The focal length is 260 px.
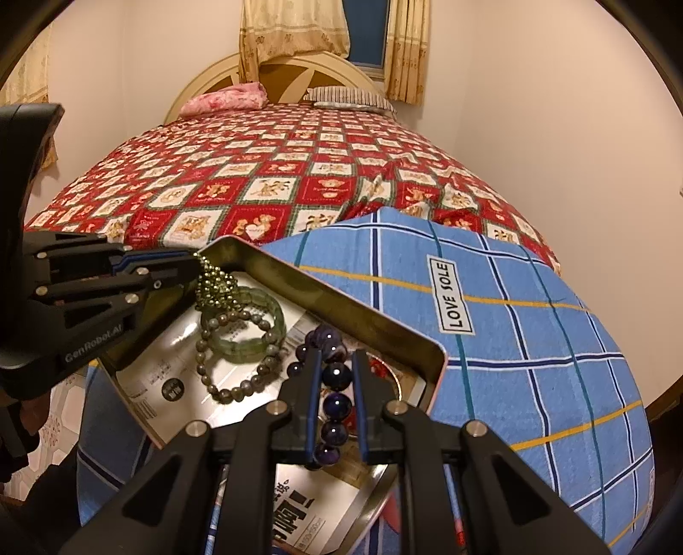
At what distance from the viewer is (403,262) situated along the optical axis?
0.263 metres

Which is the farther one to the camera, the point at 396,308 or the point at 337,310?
the point at 396,308

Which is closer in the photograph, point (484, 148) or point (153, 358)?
point (153, 358)

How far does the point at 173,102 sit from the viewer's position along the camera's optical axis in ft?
4.715

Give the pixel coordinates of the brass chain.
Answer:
(213, 288)

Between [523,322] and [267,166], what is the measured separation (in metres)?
0.492

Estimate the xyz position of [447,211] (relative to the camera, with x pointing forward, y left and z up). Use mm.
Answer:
(378, -183, 127)

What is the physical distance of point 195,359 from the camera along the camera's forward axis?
0.173 meters

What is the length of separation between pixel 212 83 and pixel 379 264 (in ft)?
7.271

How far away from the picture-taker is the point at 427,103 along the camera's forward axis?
5.597 ft

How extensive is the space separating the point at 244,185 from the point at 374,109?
155.6 centimetres

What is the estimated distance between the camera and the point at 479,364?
194mm

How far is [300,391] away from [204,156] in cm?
72.0

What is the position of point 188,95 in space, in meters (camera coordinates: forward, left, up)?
(1.429, 1.178, 1.595)

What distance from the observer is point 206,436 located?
5.7 centimetres

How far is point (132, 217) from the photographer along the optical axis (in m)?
0.332

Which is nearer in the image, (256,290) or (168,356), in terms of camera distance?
(168,356)

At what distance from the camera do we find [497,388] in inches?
7.01
